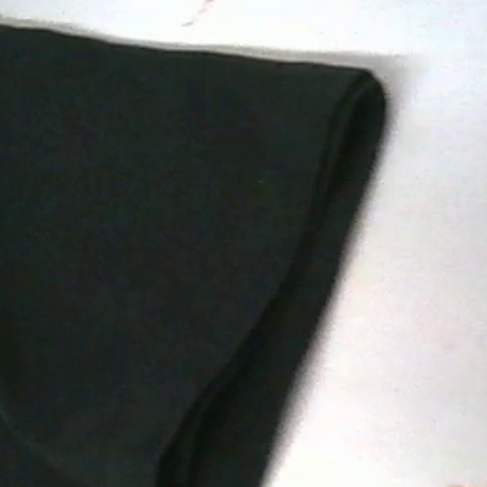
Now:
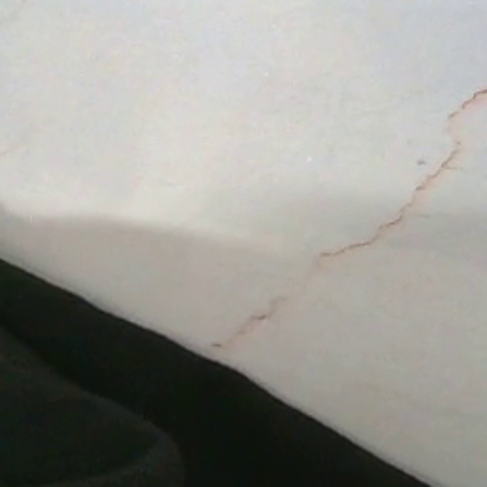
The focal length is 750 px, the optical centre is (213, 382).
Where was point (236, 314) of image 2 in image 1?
out of view
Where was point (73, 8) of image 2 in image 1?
out of view
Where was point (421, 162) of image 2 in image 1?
out of view
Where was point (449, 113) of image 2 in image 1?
out of view
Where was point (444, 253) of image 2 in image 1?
out of view
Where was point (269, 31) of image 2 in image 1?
out of view
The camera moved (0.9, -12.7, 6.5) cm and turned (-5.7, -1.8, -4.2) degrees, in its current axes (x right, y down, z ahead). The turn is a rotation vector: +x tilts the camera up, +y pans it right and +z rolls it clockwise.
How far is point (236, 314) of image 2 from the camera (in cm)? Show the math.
In image 1: out of view, so can't triangulate
Estimated depth ≈ 15.3 cm
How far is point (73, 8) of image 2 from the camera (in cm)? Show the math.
In image 1: out of view, so can't triangulate
Estimated depth ≈ 18.7 cm
